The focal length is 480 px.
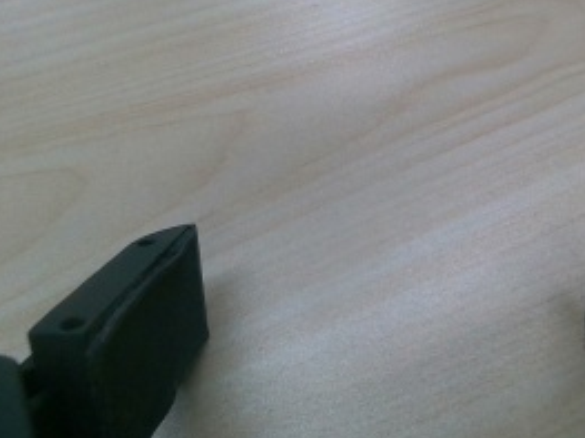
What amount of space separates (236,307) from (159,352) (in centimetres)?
3.6

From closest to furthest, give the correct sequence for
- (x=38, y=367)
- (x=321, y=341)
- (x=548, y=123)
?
(x=38, y=367), (x=321, y=341), (x=548, y=123)

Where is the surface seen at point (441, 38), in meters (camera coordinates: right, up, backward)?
(0.047, 0.056, -0.146)

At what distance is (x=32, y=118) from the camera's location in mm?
145

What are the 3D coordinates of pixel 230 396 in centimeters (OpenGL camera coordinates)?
(-1.3, -3.7, -10.4)

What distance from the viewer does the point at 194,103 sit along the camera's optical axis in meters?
0.14

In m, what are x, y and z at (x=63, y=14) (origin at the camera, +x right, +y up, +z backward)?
(-0.073, 0.066, -0.165)

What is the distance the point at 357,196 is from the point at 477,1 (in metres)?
0.09

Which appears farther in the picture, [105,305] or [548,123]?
[548,123]

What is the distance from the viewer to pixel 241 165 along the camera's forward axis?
131 mm

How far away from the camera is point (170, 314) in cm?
8.1

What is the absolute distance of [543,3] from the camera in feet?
0.49

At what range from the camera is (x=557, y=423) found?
0.306 feet

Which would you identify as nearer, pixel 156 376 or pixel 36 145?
pixel 156 376

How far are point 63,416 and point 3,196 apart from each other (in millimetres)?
86

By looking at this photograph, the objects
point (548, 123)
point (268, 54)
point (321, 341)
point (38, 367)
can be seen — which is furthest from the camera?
point (268, 54)

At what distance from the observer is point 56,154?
5.45 inches

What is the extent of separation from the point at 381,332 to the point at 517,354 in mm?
30

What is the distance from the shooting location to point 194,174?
131 millimetres

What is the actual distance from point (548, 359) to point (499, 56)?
0.299 ft

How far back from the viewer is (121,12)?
0.16 meters

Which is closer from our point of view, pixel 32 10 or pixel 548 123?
pixel 548 123

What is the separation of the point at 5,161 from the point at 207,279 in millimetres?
68
